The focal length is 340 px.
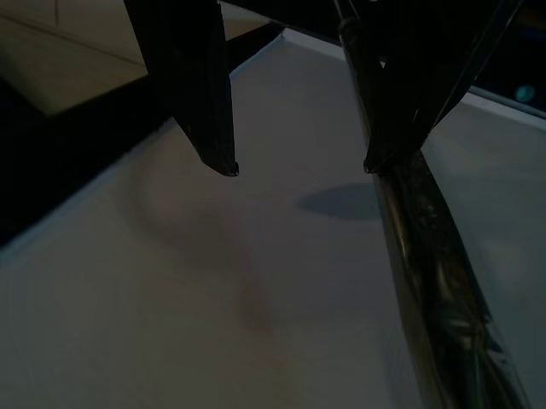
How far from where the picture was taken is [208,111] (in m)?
0.08

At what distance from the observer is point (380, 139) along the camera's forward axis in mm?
92

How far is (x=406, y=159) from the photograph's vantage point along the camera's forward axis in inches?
3.68

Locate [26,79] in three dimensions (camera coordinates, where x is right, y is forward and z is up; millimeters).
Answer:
(-602, 845, 322)

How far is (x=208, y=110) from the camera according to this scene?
0.08 metres

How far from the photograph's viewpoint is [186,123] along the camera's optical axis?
82 mm

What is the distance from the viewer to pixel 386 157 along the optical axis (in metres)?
0.09

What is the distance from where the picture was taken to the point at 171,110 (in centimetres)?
7.8

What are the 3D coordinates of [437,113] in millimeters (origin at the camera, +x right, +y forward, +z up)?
(37, 77, 22)

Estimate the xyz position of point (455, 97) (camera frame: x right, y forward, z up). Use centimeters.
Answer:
(3.9, 7.4, 2.4)

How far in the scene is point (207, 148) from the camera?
0.09m

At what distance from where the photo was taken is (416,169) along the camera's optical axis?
9.7 centimetres
